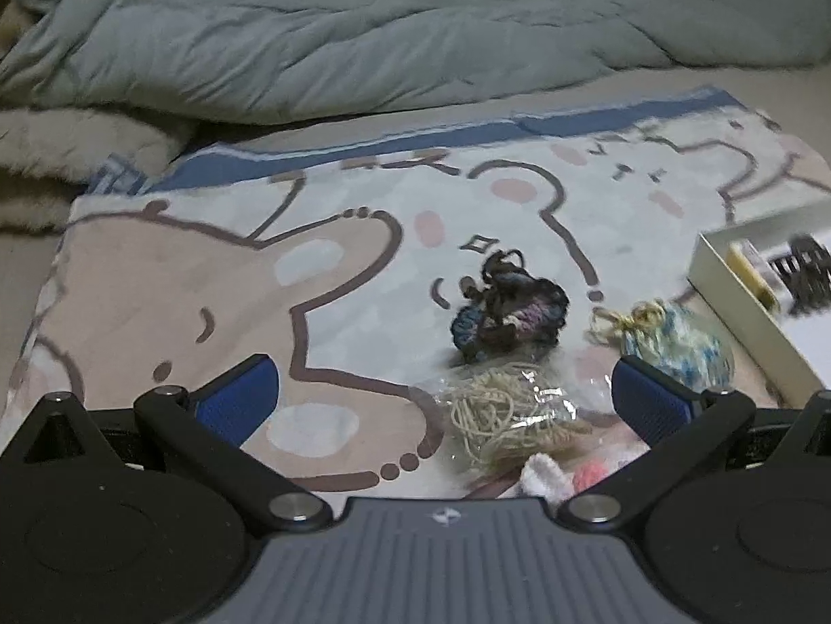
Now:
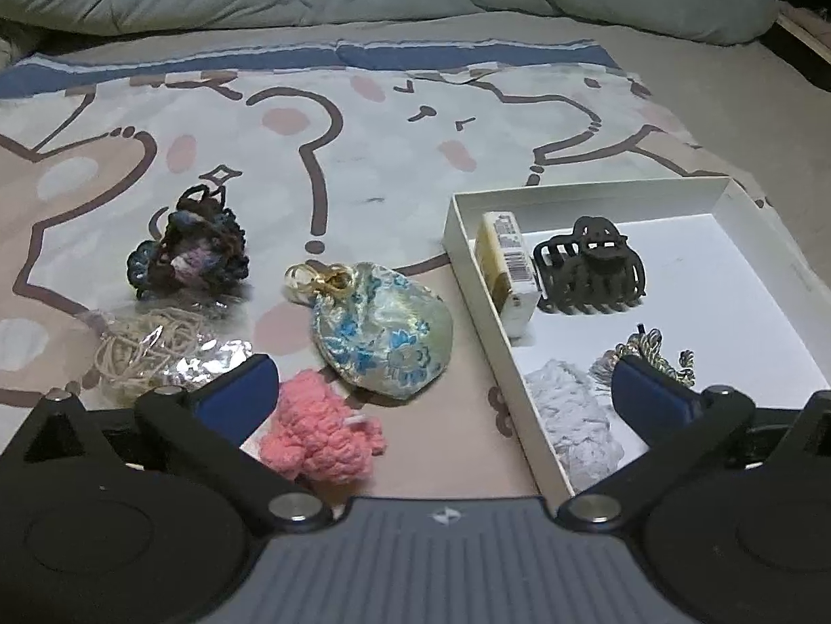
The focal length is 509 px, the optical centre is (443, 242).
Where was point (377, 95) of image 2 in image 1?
[579, 159]
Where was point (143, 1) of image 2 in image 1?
[311, 89]
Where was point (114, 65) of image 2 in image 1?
[302, 151]
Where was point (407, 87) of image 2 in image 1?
[599, 150]
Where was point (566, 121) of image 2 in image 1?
[730, 162]
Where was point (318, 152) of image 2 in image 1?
[556, 215]
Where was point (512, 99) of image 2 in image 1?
[684, 149]
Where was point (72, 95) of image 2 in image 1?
[278, 181]
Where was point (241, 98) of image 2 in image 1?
[460, 172]
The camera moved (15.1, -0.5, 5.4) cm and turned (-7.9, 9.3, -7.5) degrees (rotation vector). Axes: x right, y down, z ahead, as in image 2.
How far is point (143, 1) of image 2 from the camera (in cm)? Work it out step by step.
Match in image 1: (311, 89)
Lens distortion: too large to triangulate
Depth ≈ 52.8 cm
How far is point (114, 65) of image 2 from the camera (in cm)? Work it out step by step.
Match in image 1: (302, 151)
Lens distortion: too large to triangulate
Depth ≈ 48.8 cm
